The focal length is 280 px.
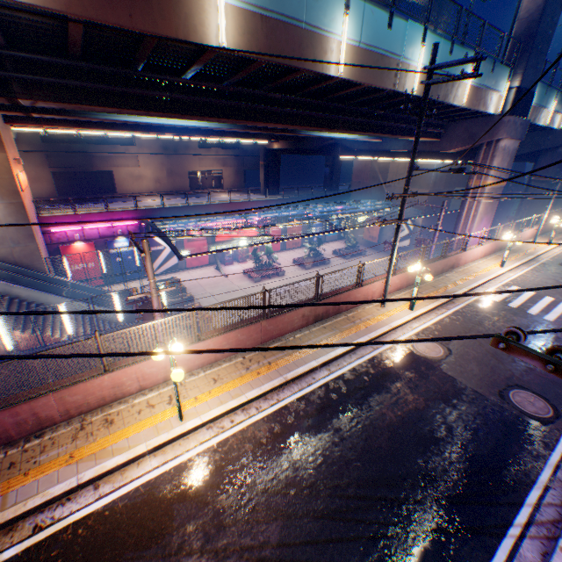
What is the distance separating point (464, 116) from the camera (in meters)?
19.8

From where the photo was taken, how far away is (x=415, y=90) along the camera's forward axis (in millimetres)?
13773

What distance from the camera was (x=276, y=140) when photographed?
32094 millimetres

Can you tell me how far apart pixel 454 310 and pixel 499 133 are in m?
14.1

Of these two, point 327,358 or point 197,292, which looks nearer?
point 327,358

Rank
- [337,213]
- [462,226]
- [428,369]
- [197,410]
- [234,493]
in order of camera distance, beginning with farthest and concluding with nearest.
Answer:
[337,213] → [462,226] → [428,369] → [197,410] → [234,493]

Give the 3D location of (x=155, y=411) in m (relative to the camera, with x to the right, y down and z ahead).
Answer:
(-3.44, 3.59, 7.73)

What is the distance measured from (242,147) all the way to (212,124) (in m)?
38.1

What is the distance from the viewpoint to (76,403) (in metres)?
7.34

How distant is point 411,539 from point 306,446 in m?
2.67

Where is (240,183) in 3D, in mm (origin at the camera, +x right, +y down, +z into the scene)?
(-7865, -18859, 54125)

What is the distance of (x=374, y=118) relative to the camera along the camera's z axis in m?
17.4

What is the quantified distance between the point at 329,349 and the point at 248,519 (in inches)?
227

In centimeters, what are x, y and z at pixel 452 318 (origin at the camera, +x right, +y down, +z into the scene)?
(800, 174, 1310)

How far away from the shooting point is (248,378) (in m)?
8.95

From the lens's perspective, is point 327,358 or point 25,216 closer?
point 327,358

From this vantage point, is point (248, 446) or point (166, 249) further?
point (166, 249)

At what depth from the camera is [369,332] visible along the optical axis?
37.7ft

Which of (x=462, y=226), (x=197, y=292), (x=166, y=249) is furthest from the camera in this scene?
(x=166, y=249)

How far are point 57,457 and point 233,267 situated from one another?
2761 centimetres

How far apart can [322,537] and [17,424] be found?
738 cm

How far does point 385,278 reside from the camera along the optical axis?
42.1 feet

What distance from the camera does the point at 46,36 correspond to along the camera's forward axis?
26.7 ft
